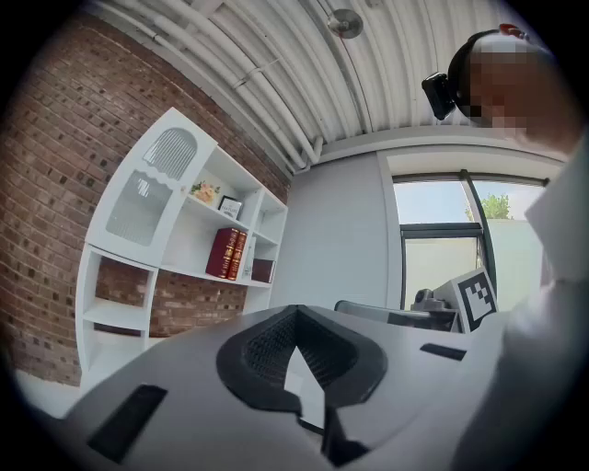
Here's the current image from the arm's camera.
> Is the surface at column 335, row 280 further away from the camera than the red books located at column 228, row 254?
Yes.
> Is the surface at column 230, row 305 further away from the camera than the surface at column 347, row 224?
No.
> Is the surface at column 206, row 281 further away from the camera than the surface at column 322, row 203?
No.
